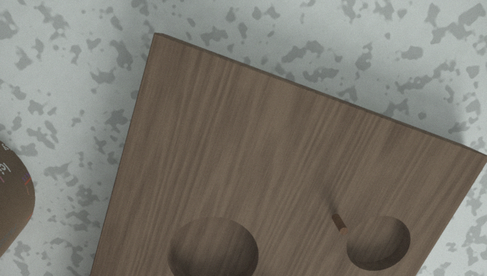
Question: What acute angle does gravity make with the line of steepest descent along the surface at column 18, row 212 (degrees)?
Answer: 7 degrees

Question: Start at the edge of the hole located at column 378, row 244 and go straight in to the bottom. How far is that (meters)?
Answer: 0.007 m

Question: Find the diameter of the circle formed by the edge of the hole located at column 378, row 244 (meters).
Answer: 0.034 m

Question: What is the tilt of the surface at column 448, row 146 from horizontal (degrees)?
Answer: 0 degrees

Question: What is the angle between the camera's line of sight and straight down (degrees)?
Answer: 18 degrees

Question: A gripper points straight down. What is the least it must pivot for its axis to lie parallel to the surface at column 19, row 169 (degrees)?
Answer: 8 degrees

